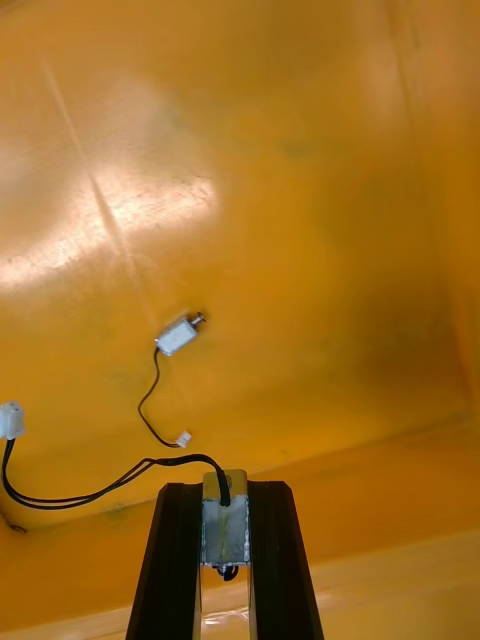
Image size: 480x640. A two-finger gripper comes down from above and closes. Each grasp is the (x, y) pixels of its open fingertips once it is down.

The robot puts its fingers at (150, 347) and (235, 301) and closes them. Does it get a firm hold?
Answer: No

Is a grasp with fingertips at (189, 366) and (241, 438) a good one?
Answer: No

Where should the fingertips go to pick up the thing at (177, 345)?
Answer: [[163, 305], [202, 353]]

